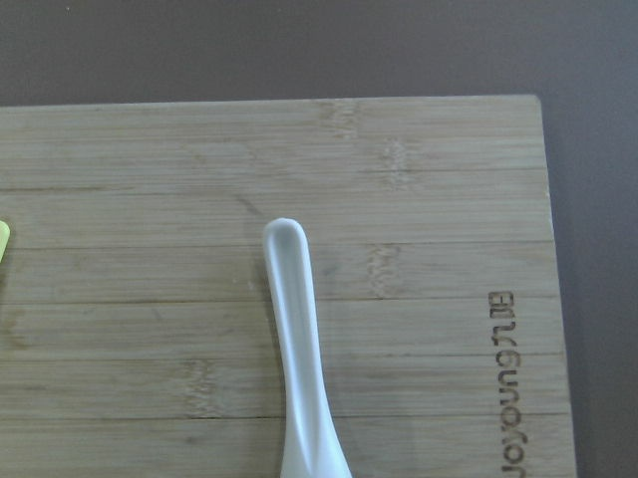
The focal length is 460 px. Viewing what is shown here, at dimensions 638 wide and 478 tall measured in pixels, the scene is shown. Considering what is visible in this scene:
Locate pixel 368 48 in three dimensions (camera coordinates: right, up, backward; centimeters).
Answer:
(2.3, 9.0, -21.5)

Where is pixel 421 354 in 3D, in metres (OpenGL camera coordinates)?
(0.040, -0.044, -0.181)

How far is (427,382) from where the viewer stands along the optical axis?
0.179m

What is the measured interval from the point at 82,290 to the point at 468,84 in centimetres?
18.9

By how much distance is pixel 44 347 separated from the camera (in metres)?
0.183

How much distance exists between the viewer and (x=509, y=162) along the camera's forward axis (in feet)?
0.632

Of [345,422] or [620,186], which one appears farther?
[620,186]

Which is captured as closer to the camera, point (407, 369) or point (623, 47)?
point (407, 369)

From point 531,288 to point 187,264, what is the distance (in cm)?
13.8

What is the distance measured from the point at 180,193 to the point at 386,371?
110 mm

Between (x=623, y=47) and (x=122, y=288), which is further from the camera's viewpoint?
(x=623, y=47)

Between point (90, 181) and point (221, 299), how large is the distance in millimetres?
75

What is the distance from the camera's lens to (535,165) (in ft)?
0.631

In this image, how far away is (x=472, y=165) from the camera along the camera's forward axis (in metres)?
0.192

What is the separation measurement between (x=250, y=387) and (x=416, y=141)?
120 mm

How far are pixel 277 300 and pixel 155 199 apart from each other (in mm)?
67

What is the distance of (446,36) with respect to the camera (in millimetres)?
215

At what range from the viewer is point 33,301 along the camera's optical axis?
0.185 meters

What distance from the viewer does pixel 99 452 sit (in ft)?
0.578

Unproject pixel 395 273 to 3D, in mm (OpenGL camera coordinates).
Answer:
(31, -13, -186)

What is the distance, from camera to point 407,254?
187 mm
